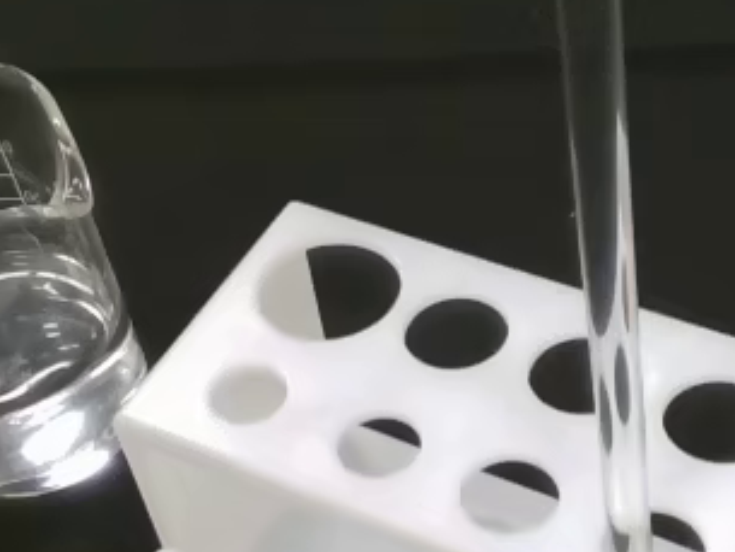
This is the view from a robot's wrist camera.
In this image, is pixel (360, 459) over 70 centimeters away from the camera? (yes/no)
no

Tell me: pixel (46, 410) or pixel (220, 95), which is nearer the camera?
pixel (46, 410)

Distance of pixel (198, 184) relative to pixel (326, 150)? Give it in centimeters.
4.3

what depth is pixel (169, 107) at
Give it in centimeters.
50.8

closer to camera: pixel (326, 150) or pixel (555, 478)?
pixel (555, 478)

camera to pixel (198, 184) distance pls
Give it in centimeters.
47.8

I need the actual distance from pixel (46, 410) to pixel (169, 107), not the on-screen one. Give it in centimeters.
15.8

